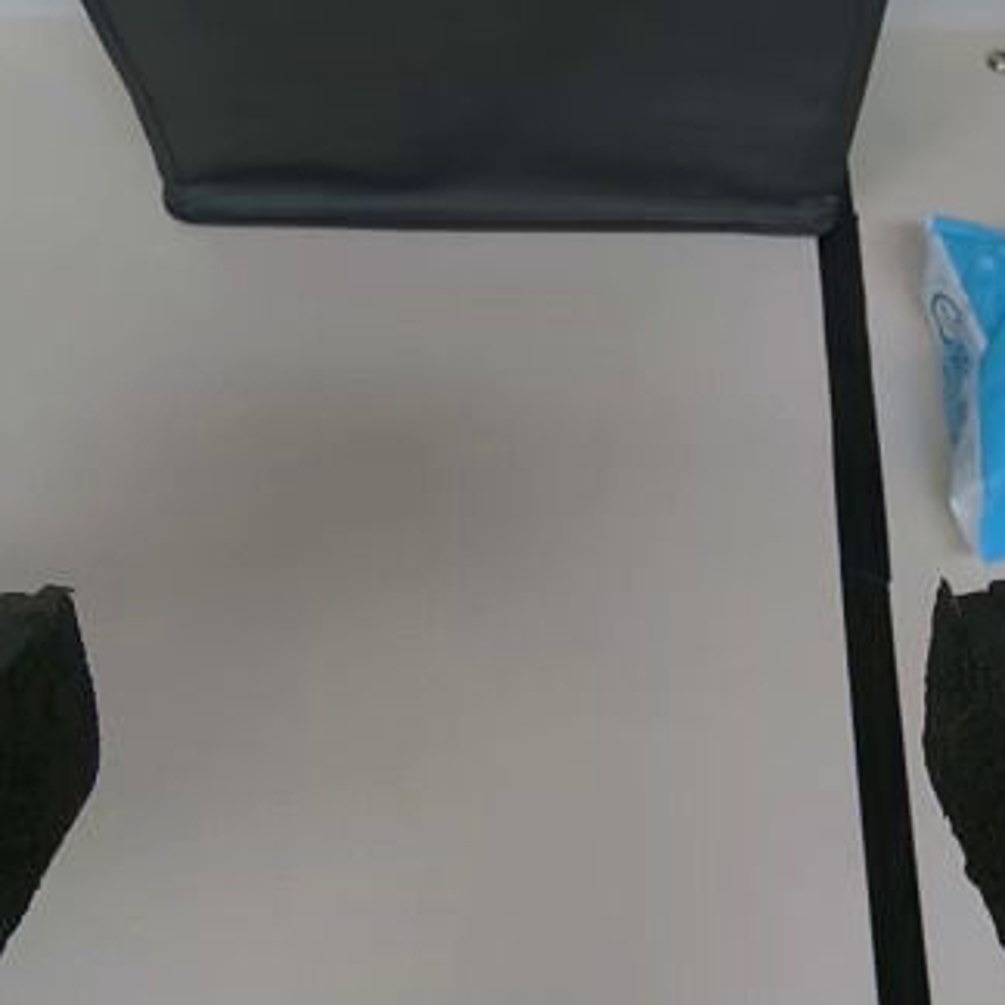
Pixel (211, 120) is 5.6 cm above the table.
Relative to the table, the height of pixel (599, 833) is 0.0 cm.
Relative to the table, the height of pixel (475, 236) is 0.0 cm.
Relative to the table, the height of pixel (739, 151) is 4.2 cm.
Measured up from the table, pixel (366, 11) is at 11.5 cm.
